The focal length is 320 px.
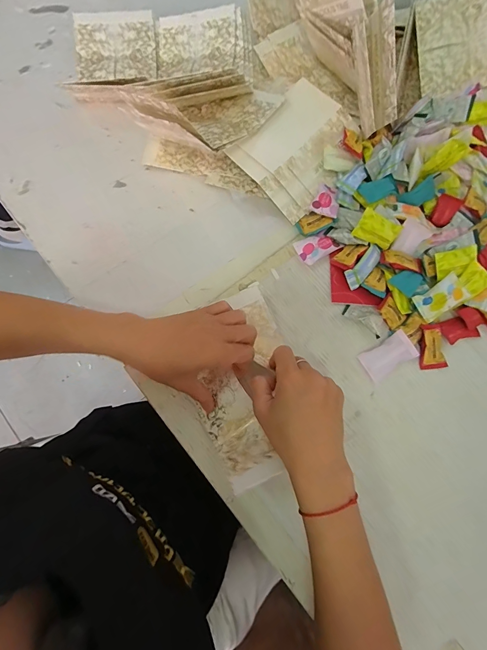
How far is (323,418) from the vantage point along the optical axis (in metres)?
0.282

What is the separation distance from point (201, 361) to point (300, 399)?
0.097 metres

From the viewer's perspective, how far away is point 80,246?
43.1 centimetres

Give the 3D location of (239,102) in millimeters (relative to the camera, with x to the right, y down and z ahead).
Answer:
(-7, -334, 485)

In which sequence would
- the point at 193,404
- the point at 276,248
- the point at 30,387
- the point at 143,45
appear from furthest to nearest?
the point at 30,387, the point at 143,45, the point at 276,248, the point at 193,404

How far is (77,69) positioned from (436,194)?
1.961 ft

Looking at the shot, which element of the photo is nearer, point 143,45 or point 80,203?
point 80,203

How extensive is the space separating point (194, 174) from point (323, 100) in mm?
213

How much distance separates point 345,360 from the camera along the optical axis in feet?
1.314

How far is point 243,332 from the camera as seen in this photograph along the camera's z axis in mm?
335

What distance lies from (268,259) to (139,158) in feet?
0.816

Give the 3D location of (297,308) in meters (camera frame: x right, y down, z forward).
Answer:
(0.070, -0.022, 0.423)

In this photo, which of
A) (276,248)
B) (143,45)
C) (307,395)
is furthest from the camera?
(143,45)

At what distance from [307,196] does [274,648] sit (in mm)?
878

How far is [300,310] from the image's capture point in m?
0.422

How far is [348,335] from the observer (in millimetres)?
409

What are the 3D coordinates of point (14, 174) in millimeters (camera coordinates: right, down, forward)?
(-329, -216, 464)

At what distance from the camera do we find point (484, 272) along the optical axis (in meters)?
0.411

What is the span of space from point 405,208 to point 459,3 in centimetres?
32.0

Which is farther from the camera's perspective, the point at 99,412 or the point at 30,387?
the point at 30,387

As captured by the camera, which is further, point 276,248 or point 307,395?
point 276,248

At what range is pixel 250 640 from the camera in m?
0.728

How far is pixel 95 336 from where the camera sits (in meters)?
0.302
